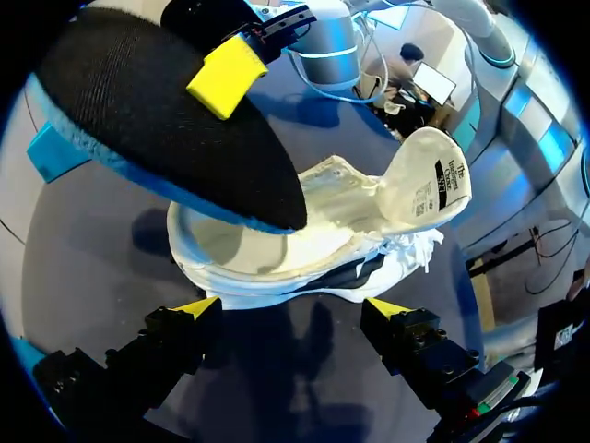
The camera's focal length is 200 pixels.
The depth at the insole at pixel column 158, row 119 is 36 mm.
The 3D distance between pixel column 399, row 179 and the insole at pixel column 158, row 119 comes to 151 mm.
Between pixel column 246, row 281 and pixel column 370, row 80, the one closer to the camera is pixel column 246, row 281.
The camera sees pixel column 399, row 179 at a depth of 131 mm.
Between pixel column 343, row 302 and pixel column 447, row 281, the more distant from the lens is pixel column 447, row 281.
Pixel column 290, row 207 and pixel column 343, row 302 sit about 159 mm from each other.
